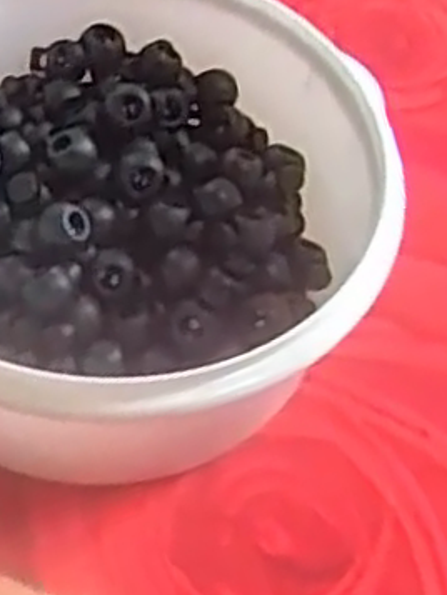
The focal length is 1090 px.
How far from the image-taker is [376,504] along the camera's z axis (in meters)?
0.332

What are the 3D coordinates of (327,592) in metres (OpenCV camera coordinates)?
(0.028, 0.082, 0.316)

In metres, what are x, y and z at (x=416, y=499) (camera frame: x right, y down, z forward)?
(0.056, 0.059, 0.335)

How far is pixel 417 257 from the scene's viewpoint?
0.378 metres

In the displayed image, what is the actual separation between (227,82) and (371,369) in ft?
0.342

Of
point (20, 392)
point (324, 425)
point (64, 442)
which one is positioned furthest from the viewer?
point (324, 425)

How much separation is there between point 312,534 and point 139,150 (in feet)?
0.405

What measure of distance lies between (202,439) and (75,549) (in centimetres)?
4.8

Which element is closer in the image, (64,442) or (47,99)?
(64,442)

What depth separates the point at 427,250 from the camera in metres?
0.380

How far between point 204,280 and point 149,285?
1.6cm

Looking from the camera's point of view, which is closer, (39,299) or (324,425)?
(39,299)

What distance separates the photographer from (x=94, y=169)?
13.20 inches

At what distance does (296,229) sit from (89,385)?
0.119 meters

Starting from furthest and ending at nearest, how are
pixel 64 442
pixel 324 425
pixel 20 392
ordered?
pixel 324 425 → pixel 64 442 → pixel 20 392

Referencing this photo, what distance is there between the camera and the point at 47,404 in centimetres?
25.7

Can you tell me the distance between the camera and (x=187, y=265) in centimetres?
32.5

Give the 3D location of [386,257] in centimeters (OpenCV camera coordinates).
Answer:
(4.2, -1.1, 29.1)

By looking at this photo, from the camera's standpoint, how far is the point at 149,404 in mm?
260

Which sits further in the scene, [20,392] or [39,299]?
[39,299]

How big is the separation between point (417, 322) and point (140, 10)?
5.37 inches

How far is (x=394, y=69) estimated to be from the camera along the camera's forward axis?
434mm

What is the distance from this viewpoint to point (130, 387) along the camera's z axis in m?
0.258
